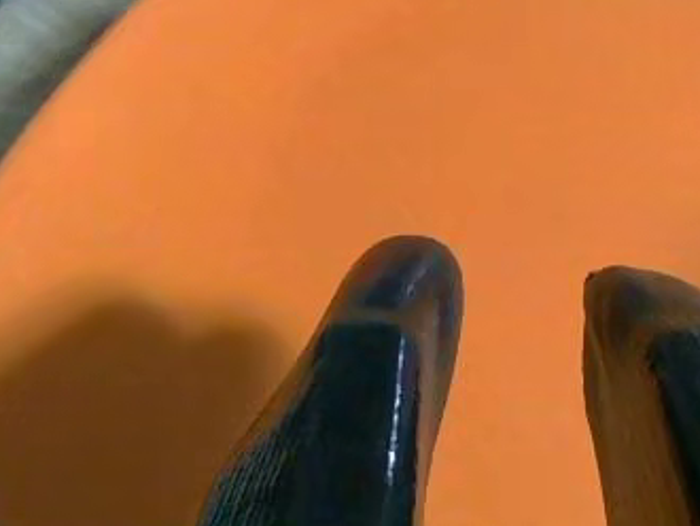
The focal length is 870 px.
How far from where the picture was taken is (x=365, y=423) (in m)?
0.067

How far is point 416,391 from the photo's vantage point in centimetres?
7.2

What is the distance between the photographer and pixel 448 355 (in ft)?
0.315

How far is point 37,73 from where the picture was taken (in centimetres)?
27.3

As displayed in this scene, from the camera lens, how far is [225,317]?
0.479ft

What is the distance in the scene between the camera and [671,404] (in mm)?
68
